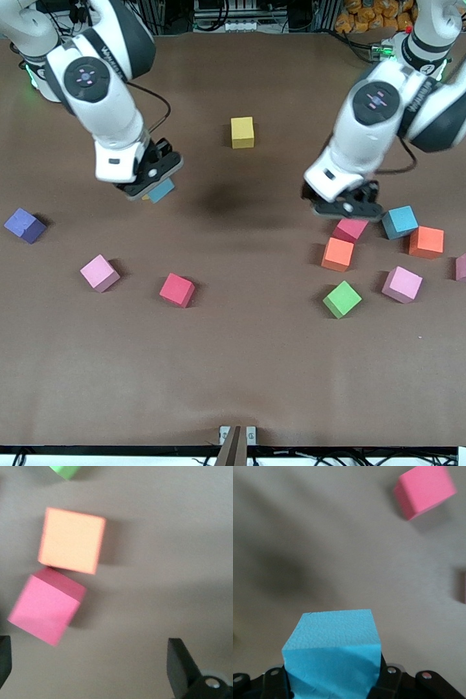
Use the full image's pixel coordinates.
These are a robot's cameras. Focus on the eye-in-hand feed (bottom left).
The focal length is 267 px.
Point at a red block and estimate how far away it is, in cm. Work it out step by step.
Position in the image: (49, 604)
Endpoints: (22, 591), (72, 618)
Apparent size = sqrt((72 - 22)^2 + (618 - 591)^2) = 57 px
Physical size: about 6.2 cm
Distance = focal length * physical size / apparent size = 267 * 6.2 / 57 = 29.0 cm
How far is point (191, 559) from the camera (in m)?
0.335
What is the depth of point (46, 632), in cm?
29.4
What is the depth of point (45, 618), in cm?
29.2
